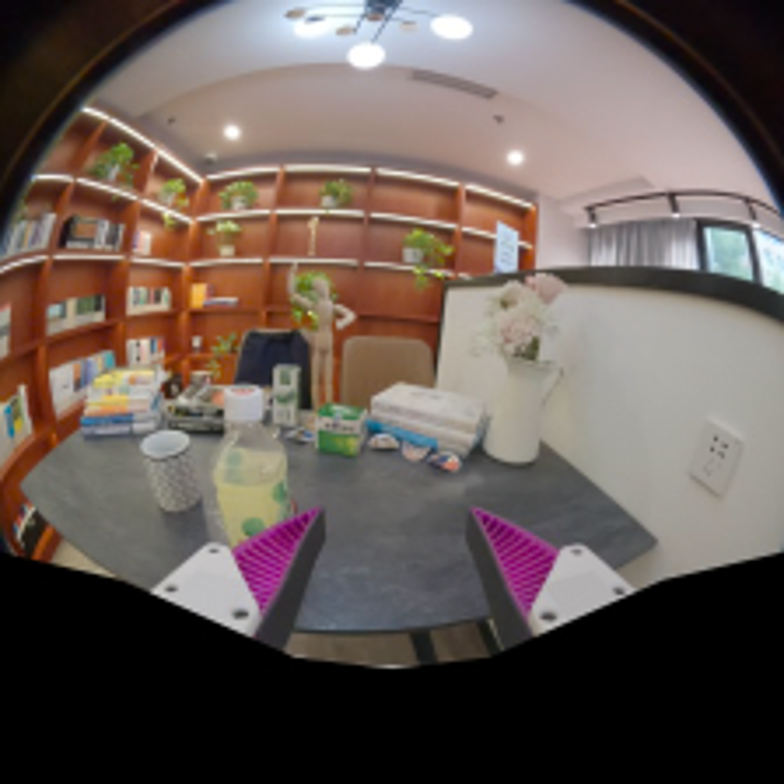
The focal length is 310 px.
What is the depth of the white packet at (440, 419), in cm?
66.4
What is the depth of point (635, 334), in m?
0.408
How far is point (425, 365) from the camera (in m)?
1.356
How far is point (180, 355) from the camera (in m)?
2.285
